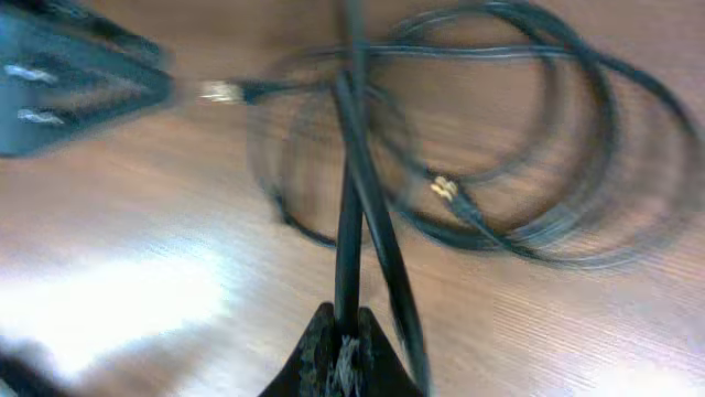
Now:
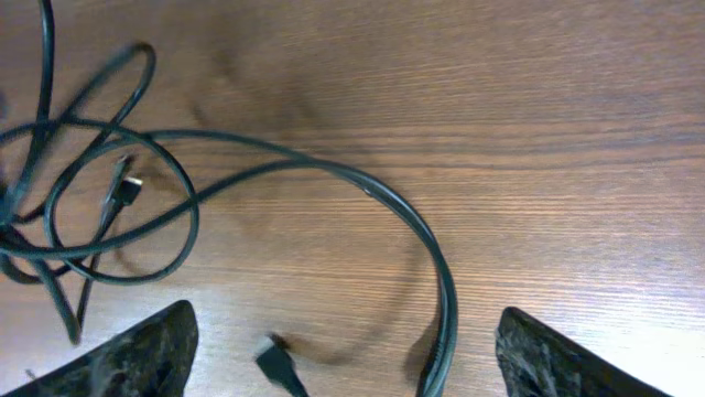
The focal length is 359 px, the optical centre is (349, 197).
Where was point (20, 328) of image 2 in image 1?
[108, 234]
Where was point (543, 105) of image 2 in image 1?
out of view
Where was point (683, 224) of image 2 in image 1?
out of view
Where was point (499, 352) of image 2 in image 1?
on the gripper
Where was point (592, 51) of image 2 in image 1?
out of view
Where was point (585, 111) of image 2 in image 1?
out of view
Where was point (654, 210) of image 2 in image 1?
out of view
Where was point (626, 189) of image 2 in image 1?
out of view
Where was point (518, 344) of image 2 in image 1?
on the gripper
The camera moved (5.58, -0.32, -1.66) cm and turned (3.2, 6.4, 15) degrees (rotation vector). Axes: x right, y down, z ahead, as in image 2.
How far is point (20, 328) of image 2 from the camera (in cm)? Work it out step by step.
In image 1: (108, 234)
Lens distortion: small
Without the rotation = (108, 234) rotated by (-3.2, -6.4, -15) degrees = (65, 331)
Shift in x = 65 − 20 = 45 px
Pixels from centre = 65 − 349 = -284 px
Depth = (focal length × move right − pixels from centre × move ahead) / shift = (359 × 5.58 − (-284) × (-1.66)) / 45 = (2003.22 − 471.44) / 45 = 1531.78 / 45 = 34.0 cm
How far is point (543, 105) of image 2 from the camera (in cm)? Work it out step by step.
In image 1: out of view, so can't triangulate
Depth by eye ≈ 22.0 cm
